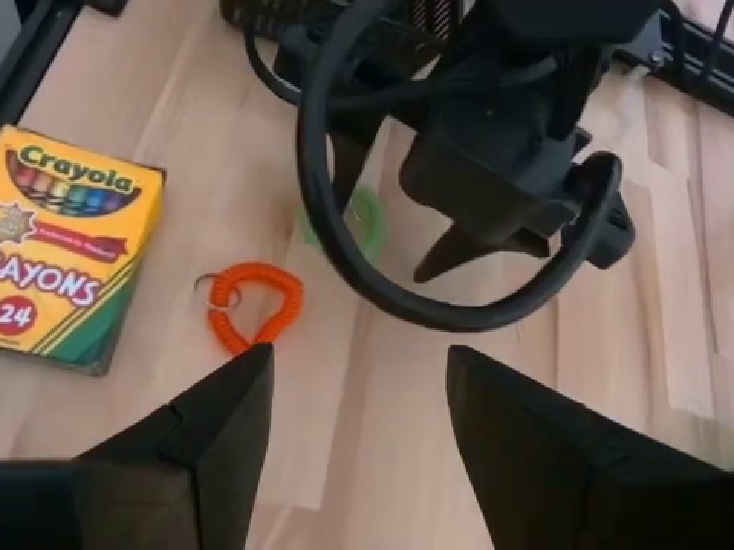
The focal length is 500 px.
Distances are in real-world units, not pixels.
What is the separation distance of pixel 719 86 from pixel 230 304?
0.499 meters

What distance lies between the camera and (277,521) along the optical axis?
226 mm

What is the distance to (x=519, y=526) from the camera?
79 mm

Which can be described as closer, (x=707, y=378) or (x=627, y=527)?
(x=627, y=527)

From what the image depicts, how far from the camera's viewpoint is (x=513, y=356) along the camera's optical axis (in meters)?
0.311

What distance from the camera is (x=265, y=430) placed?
0.093 m

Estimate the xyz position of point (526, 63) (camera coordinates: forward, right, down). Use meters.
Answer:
(0.190, 0.059, -0.079)

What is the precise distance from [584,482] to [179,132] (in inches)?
10.50

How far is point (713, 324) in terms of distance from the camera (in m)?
0.397

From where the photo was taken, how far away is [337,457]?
0.247m

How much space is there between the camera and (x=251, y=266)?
25.4cm

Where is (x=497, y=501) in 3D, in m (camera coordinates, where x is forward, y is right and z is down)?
(0.085, 0.022, 0.038)

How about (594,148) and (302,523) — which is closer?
(302,523)

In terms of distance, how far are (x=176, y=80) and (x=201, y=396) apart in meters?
0.257

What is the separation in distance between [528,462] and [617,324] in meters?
0.316

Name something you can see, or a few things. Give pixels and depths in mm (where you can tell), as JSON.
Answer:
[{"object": "orange loop band", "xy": [251, 306]}, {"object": "crayon box", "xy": [37, 243], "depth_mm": 198}]

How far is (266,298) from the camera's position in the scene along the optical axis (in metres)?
0.259

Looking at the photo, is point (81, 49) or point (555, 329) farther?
point (555, 329)
